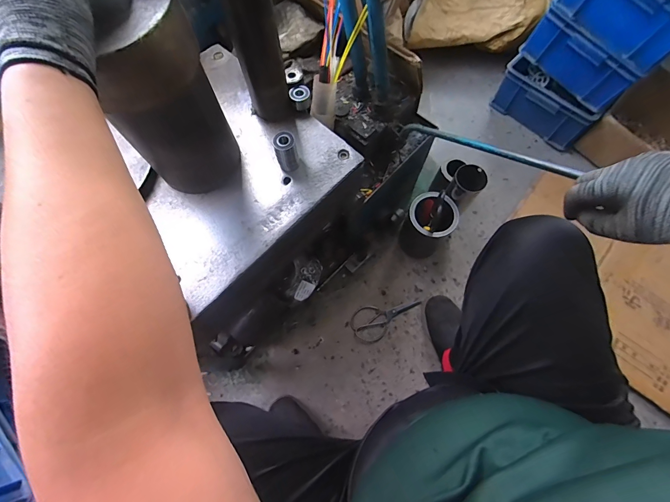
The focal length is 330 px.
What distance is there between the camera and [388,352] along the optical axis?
0.884 m

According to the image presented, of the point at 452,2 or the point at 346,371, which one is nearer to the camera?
the point at 346,371

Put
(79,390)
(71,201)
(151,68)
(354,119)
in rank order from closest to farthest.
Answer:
(79,390), (71,201), (151,68), (354,119)

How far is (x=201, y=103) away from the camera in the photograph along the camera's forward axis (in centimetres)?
42.2

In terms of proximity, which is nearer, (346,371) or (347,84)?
(347,84)

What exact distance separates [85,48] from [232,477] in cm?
32.4

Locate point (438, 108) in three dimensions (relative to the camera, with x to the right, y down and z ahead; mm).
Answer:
(360, -499, 1159)

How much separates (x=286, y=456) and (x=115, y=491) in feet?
1.107

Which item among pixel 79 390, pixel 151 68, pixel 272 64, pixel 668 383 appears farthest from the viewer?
pixel 668 383

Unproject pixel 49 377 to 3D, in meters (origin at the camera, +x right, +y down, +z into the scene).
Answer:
(-0.136, 0.060, 0.159)

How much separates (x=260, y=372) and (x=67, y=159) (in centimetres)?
75.7

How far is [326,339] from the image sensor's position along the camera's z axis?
88.5 cm

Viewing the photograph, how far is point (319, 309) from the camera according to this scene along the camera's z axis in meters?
0.898

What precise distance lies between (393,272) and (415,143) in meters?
0.359

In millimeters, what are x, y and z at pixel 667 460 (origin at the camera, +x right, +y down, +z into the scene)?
(233, 147, 232)

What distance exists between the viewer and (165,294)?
22.3 cm

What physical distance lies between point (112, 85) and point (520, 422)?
0.538 metres

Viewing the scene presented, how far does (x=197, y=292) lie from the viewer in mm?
479

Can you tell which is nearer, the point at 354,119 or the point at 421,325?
the point at 354,119

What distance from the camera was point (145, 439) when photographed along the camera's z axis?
167 mm

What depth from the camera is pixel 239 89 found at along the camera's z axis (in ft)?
1.978

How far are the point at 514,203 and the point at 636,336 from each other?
0.467 metres

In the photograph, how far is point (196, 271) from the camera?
487 mm
